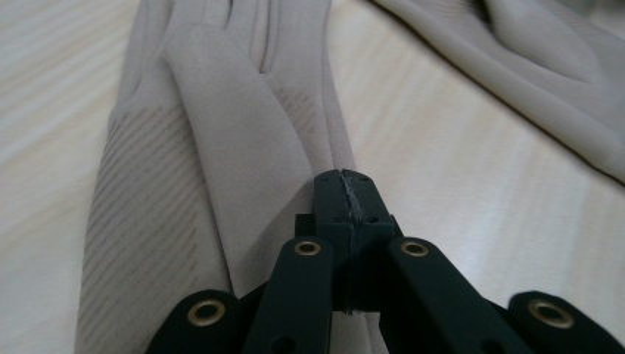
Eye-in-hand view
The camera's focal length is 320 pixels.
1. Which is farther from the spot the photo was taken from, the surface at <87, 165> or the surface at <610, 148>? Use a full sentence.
Comparing the surface at <610, 148> and the surface at <87, 165>, the more distant object is the surface at <610, 148>.
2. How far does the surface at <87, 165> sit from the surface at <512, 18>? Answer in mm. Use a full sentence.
Going straight from the surface at <512, 18> to the surface at <87, 165> covers 206 mm.
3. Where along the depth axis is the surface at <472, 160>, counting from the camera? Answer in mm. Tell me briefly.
The surface at <472, 160> is at a depth of 139 mm.
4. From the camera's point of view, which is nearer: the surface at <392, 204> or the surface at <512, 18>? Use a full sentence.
Depth-wise, of the surface at <392, 204> and the surface at <512, 18>, the nearer is the surface at <392, 204>.
